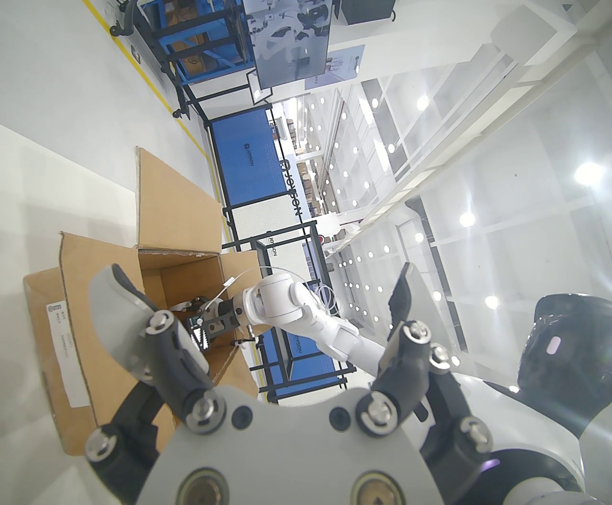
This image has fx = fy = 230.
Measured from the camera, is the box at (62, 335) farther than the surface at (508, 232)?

Nope

